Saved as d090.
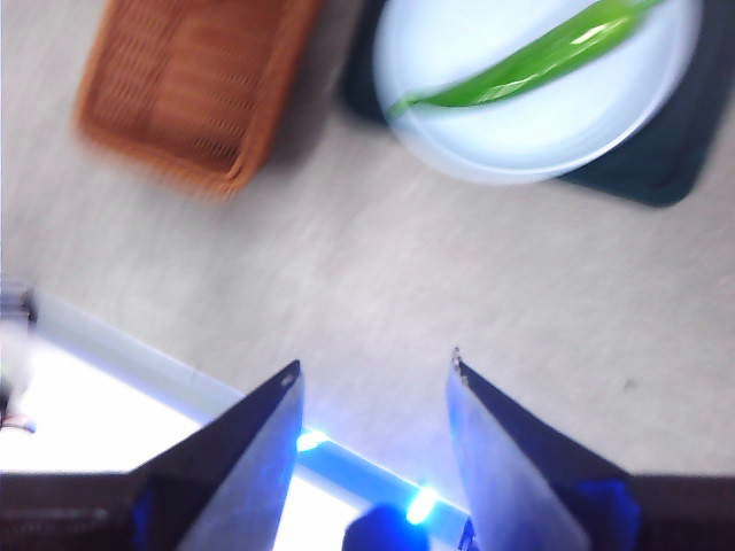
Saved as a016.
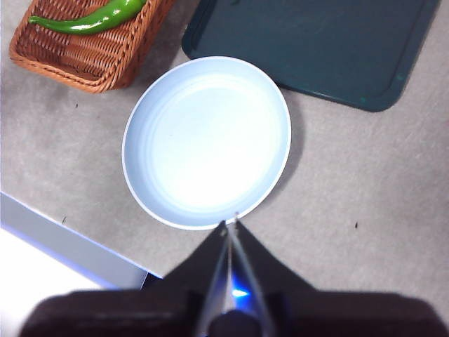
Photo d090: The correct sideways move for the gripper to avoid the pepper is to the left.
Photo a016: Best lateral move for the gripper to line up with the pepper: left.
